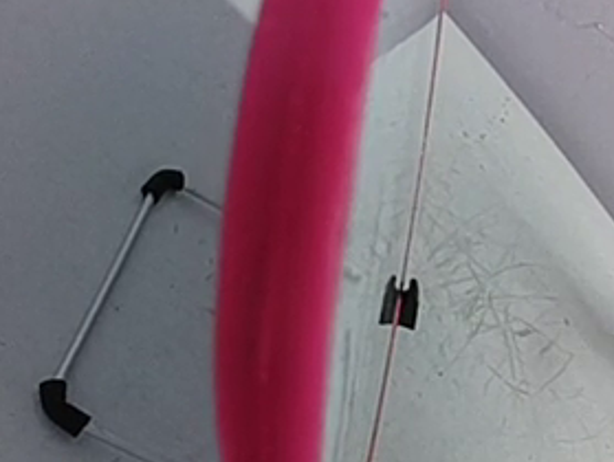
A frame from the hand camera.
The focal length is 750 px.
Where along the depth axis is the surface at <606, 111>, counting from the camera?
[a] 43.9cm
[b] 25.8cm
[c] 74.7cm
c
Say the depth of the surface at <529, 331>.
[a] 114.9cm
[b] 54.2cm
b
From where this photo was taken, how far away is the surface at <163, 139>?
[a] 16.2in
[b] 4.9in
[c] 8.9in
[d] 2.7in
a
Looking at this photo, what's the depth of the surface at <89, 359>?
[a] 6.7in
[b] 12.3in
b
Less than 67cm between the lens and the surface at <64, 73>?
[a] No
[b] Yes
b
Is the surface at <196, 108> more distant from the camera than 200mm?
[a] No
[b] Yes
b
